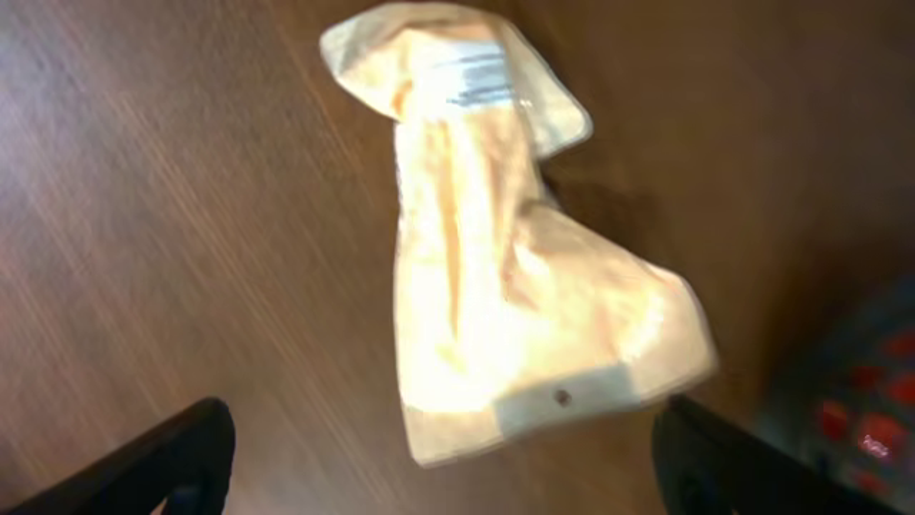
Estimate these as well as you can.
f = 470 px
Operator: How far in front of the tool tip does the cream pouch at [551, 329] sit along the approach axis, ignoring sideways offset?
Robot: Roughly 10.7cm.
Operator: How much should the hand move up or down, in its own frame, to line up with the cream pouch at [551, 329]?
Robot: 5.1cm down.
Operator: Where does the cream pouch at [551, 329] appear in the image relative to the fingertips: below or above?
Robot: Above.
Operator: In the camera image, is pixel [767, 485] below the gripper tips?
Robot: Yes.
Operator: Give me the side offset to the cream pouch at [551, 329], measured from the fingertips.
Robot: 4.3cm to the right.
